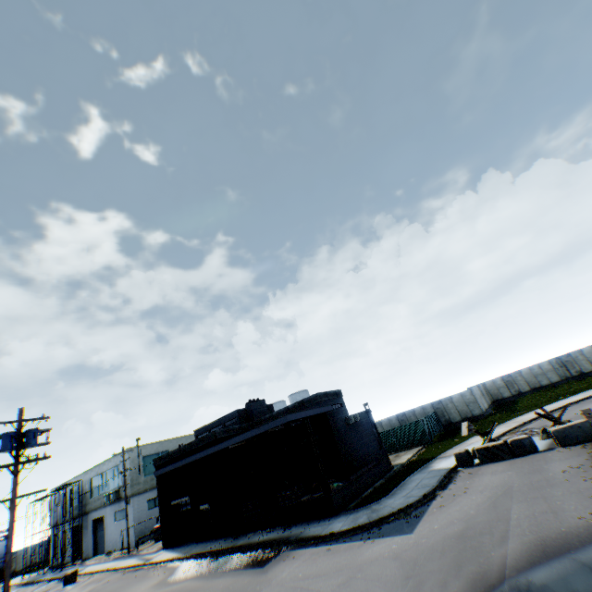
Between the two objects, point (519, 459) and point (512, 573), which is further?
point (519, 459)

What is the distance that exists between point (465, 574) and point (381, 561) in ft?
10.9

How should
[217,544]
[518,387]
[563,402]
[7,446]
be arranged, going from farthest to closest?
[518,387], [563,402], [217,544], [7,446]

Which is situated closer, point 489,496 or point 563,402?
point 489,496

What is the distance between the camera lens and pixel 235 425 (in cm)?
2741

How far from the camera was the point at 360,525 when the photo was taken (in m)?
14.1

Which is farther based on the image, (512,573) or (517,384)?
(517,384)

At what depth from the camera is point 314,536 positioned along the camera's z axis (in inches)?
586

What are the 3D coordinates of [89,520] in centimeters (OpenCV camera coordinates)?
(-2720, 2951, 3894)

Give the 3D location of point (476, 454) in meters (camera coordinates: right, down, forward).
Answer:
(10.92, 9.58, 17.88)

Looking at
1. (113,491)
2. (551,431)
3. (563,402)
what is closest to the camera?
(551,431)

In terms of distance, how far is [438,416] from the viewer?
119 ft

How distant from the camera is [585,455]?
523 inches

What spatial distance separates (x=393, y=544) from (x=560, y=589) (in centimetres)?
621

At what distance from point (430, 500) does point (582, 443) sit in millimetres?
8289

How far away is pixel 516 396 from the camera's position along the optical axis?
137 feet

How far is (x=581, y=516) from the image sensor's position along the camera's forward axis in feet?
28.8

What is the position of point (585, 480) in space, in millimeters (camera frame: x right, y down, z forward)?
(10674, 6814, 10930)

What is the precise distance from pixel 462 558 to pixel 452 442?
20171 mm

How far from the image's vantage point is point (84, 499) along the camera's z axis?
132 ft

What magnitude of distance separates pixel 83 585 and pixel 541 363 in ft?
181

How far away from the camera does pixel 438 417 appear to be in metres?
36.2

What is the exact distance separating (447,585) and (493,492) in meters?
6.79
